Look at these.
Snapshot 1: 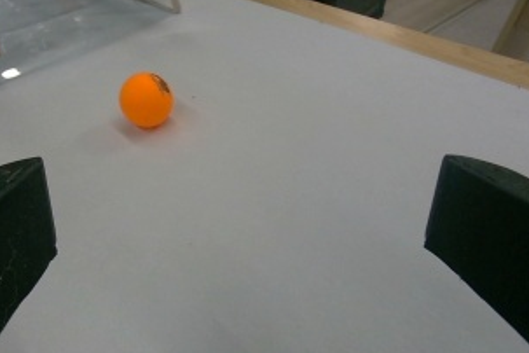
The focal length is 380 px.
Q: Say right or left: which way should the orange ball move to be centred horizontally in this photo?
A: right
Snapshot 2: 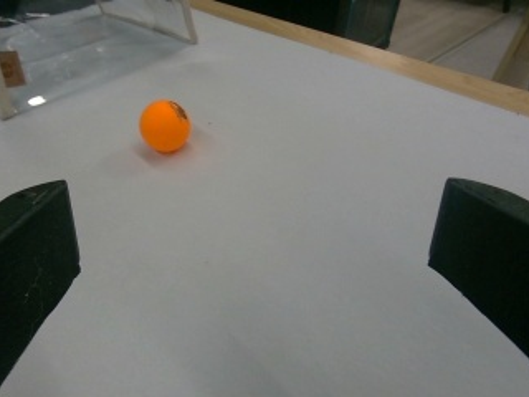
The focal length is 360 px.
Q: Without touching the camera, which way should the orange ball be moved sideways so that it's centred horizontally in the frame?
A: right
